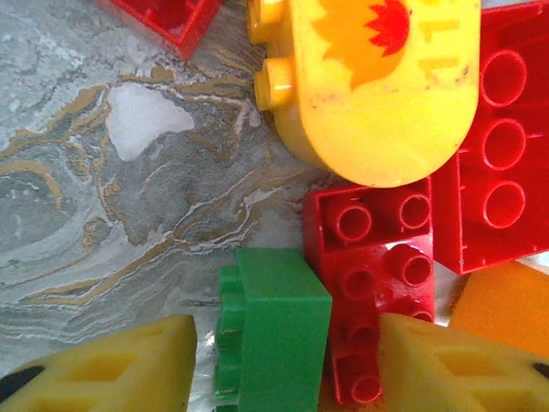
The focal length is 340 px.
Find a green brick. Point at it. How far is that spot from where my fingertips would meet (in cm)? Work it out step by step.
Where the fingertips would meet: pixel (283, 333), depth ~ 9.3 cm
Green brick: pixel (273, 322), depth ~ 7.3 cm
Forward = object depth - fingertip depth = 7.3 - 9.3 = -2.0 cm
Right of the fingertips ~ -0.2 cm
Down from the fingertips ~ -1.0 cm
Distance = sqrt(forward**2 + right**2 + down**2) = sqrt((-2.0)**2 + (-0.2)**2 + (-1.0)**2) = 2.2 cm
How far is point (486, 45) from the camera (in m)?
0.085
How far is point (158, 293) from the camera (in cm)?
9.9
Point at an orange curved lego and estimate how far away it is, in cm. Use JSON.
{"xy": [366, 83], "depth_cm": 6.4}
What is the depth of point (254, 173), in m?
0.096
